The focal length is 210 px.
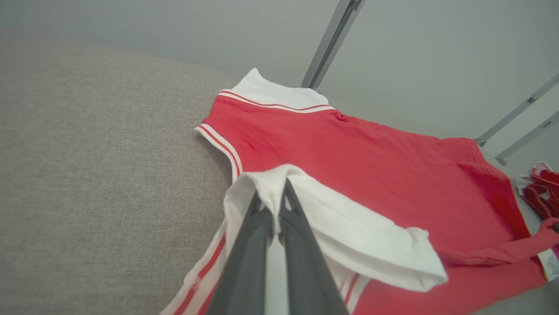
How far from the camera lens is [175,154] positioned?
171 mm

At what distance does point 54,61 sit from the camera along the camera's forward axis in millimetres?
202

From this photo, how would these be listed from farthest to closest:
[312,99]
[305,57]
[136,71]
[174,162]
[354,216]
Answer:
[305,57] > [312,99] > [136,71] > [174,162] > [354,216]

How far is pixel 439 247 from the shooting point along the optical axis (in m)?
0.198

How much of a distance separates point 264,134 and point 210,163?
6.4 centimetres

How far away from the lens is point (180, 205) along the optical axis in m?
0.145

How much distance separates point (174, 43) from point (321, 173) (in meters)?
0.528

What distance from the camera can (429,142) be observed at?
34.6 centimetres

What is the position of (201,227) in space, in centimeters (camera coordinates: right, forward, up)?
(-5.2, 14.0, -4.0)

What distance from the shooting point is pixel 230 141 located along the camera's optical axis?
0.626ft

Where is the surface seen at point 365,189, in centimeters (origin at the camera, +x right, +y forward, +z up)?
(8.8, 21.9, -2.3)

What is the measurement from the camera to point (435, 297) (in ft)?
0.527

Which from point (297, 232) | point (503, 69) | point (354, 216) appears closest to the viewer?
point (297, 232)

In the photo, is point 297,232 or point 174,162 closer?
point 297,232

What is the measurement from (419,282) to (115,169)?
203 mm

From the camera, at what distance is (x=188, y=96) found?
0.229m

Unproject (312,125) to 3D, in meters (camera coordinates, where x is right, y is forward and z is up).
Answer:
(0.039, 0.262, 0.051)

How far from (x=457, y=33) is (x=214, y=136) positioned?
33.43 inches

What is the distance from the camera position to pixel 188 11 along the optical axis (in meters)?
0.472

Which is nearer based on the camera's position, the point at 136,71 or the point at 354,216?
the point at 354,216

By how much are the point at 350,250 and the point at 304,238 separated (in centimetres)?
5.2

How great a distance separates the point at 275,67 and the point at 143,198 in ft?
1.877

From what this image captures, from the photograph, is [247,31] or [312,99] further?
[247,31]
